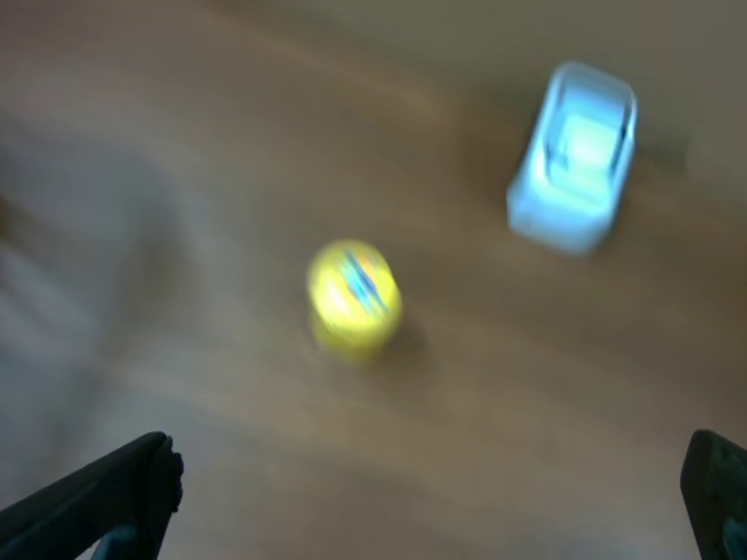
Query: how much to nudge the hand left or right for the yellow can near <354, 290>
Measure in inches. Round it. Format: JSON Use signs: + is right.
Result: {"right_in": -2}
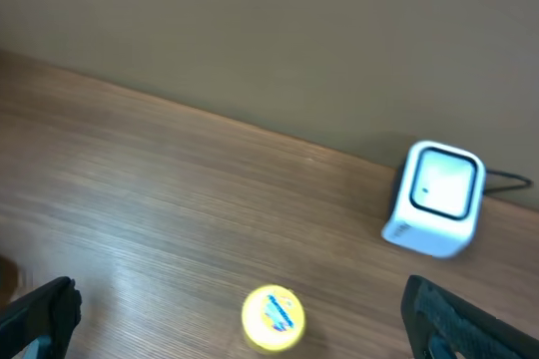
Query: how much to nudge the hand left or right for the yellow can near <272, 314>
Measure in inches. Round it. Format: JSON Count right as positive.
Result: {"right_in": 1}
